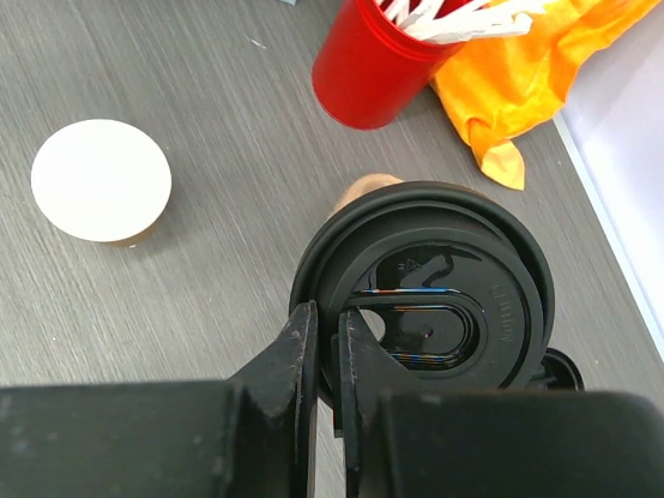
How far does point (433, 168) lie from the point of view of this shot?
20.5 in, roughly.

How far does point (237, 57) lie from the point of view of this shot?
18.8 in, roughly.

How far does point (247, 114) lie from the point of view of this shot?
18.4 in, roughly.

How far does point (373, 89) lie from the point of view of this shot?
16.9 in, roughly.

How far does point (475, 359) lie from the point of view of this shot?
5.7 in, roughly.

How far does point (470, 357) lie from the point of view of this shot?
5.7 in, roughly.

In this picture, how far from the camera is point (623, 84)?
Depth: 20.8 in.

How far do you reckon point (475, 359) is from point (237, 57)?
About 16.8 in, straight-line.

